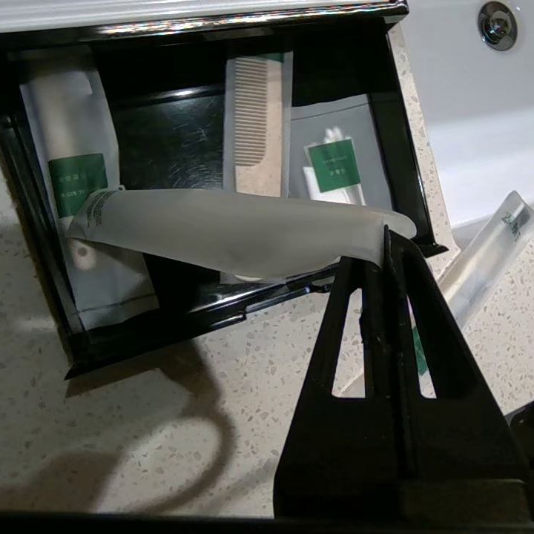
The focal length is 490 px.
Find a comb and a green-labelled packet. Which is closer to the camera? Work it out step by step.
Comb: at (254, 123), depth ~ 28.1 cm
Green-labelled packet: at (76, 182), depth ~ 24.1 cm
Compare the depths: 24.1 < 28.1
Closer: green-labelled packet
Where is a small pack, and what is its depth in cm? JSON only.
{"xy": [334, 164], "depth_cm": 30.0}
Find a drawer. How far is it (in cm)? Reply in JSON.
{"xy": [24, 193], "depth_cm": 22.1}
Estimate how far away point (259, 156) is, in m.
0.28
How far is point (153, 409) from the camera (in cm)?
27.4
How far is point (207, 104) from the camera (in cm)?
27.4
